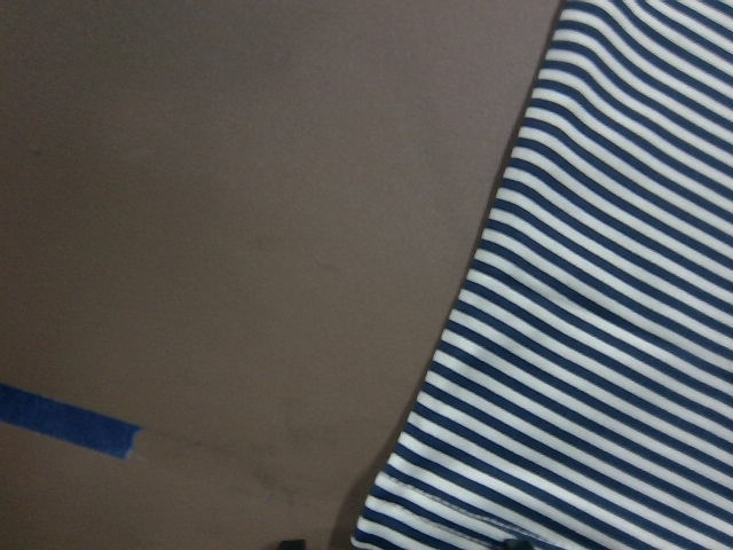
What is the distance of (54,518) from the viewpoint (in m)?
0.152

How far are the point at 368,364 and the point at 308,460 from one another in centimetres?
3.3

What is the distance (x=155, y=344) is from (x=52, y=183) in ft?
0.181

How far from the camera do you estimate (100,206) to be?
0.508 ft

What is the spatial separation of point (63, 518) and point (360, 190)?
5.03 inches

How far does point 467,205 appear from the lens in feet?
0.526

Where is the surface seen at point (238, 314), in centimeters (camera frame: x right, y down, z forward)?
(-3.8, 1.1, 15.6)

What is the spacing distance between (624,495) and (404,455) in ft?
0.226

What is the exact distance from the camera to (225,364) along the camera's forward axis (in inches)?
6.12

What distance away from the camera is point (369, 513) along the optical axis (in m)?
0.155

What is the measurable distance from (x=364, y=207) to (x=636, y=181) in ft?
0.281

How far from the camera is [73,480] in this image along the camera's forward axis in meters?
0.153

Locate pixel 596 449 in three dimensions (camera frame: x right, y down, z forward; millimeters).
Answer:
(69, 52, 161)

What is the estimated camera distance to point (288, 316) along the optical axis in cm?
15.7

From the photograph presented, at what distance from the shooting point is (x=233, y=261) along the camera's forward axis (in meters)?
0.156

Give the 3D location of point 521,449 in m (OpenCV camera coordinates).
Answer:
(0.046, 0.051, 0.158)

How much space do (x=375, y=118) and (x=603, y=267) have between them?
0.083 m

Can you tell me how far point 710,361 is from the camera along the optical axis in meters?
0.166
